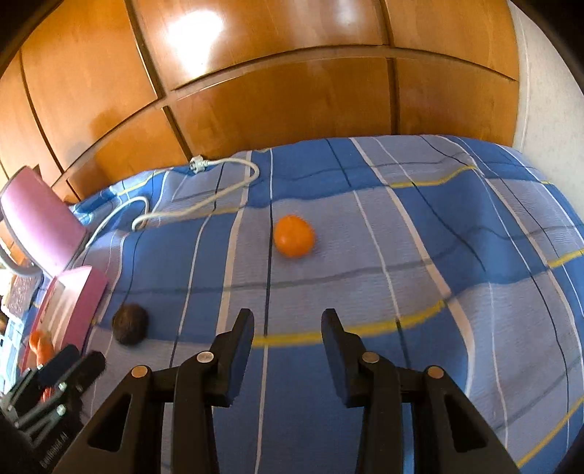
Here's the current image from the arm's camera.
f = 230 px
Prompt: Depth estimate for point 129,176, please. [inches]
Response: Somewhere near 14.9 inches.

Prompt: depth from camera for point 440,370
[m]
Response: The camera is 0.061 meters from point 440,370.

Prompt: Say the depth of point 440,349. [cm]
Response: Approximately 9.7 centimeters.

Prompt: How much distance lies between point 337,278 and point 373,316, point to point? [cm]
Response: I get 4.2 centimeters.

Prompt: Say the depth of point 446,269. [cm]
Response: Maybe 13.7 centimeters.

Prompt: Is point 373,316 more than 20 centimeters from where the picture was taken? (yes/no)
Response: No.

